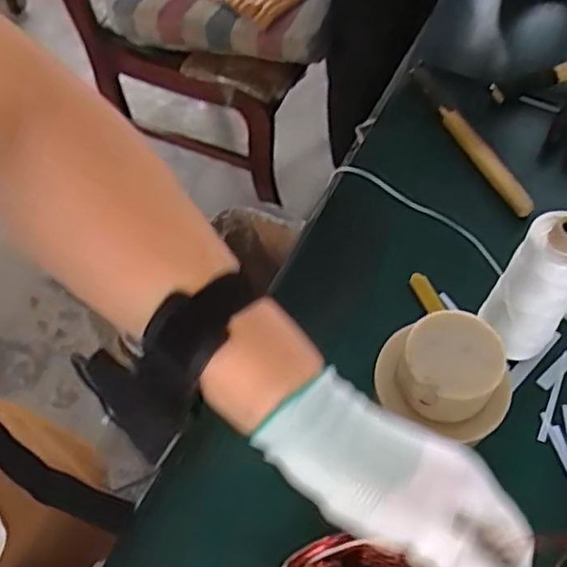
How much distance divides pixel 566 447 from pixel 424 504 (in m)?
0.374

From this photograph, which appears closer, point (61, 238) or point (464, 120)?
point (61, 238)

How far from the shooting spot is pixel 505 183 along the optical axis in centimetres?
77.3

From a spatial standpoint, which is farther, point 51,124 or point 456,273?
point 456,273

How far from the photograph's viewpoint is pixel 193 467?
1.821ft

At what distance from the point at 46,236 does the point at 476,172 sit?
1.999 ft

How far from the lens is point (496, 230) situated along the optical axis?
73.9 cm

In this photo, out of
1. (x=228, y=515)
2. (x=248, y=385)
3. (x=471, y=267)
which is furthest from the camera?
(x=471, y=267)

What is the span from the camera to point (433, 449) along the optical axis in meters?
0.312

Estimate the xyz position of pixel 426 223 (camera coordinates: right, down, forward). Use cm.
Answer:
(17.6, -6.9, 77.6)

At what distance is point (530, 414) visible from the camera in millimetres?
616

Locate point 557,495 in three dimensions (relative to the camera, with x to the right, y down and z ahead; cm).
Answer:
(26.6, 20.6, 57.5)

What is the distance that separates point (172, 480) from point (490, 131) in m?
0.614

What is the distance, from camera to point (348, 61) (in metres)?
1.725

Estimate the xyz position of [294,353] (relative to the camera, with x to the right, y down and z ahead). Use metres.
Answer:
(0.006, 0.035, 0.308)

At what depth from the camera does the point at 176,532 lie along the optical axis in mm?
547

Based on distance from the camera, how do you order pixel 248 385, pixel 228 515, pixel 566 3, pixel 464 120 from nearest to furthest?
pixel 248 385
pixel 228 515
pixel 464 120
pixel 566 3

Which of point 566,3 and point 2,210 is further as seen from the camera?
point 566,3

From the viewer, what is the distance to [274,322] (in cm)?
31.8

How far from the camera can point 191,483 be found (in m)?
0.553

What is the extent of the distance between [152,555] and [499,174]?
585mm

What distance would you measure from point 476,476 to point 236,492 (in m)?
0.291

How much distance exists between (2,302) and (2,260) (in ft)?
0.377
